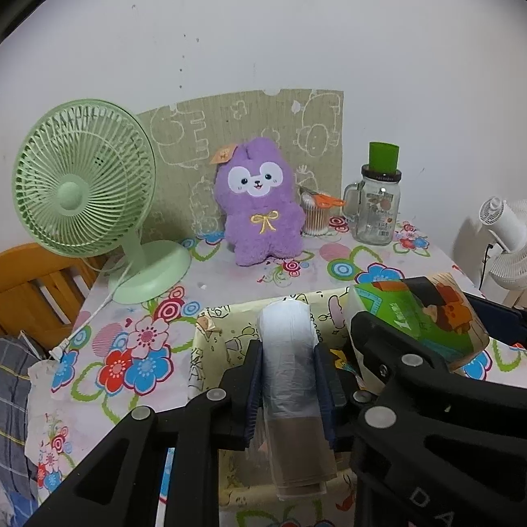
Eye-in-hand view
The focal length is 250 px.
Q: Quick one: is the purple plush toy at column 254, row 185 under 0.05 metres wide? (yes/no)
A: no
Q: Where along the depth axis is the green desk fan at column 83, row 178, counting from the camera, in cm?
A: roughly 19.0 centimetres
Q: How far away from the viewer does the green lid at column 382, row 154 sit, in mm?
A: roughly 349 millimetres
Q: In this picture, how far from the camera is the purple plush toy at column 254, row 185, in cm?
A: roughly 37.6 centimetres
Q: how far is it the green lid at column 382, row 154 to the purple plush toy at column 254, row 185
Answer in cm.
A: roughly 21.9 centimetres
